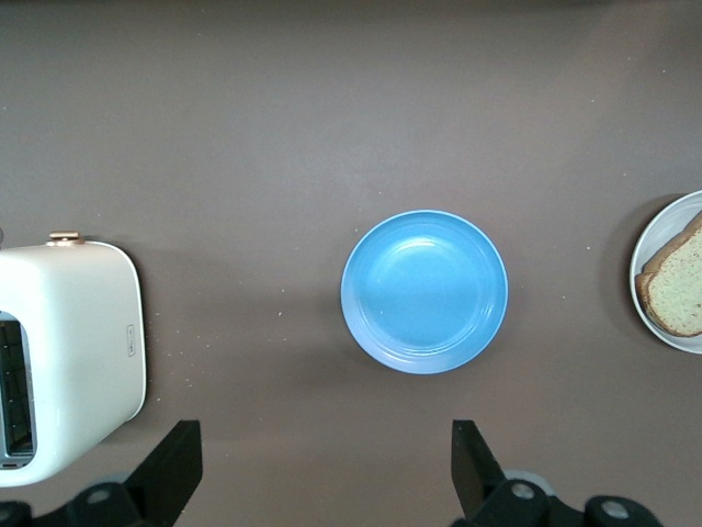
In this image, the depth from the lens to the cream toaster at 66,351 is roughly 395 mm.
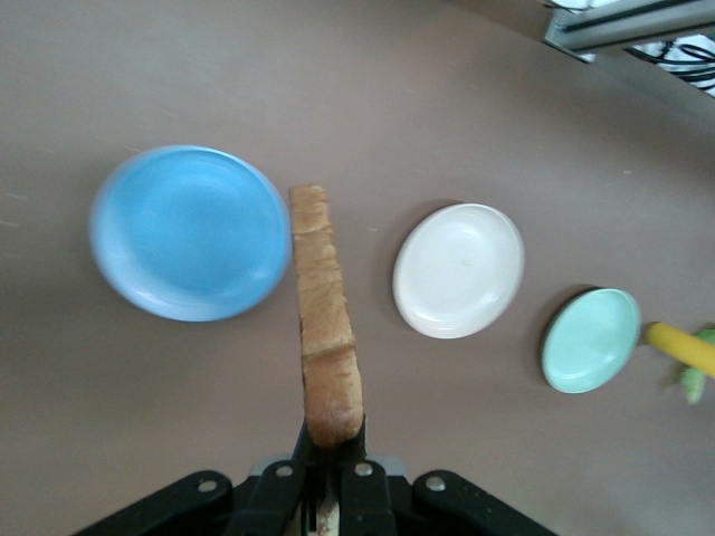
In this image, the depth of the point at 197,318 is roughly 511 mm.
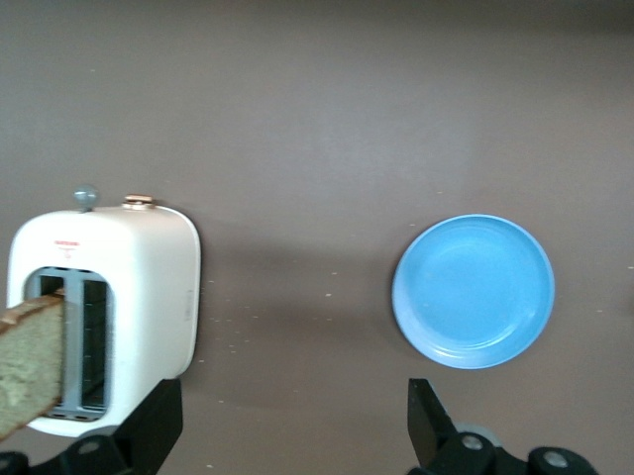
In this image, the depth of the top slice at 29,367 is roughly 335 mm.
